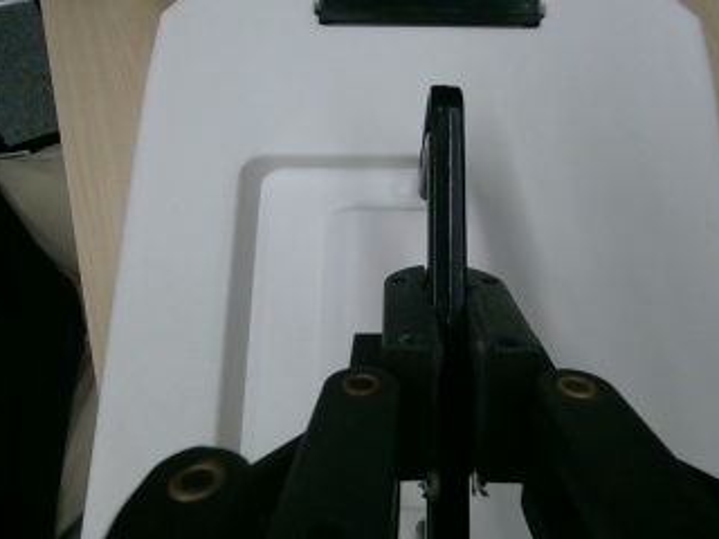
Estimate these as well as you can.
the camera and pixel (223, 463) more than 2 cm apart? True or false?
true
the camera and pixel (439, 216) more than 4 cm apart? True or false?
true
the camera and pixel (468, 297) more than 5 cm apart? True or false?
true
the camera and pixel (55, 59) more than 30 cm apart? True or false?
true
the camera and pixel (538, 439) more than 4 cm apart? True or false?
true
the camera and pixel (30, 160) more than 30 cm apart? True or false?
true
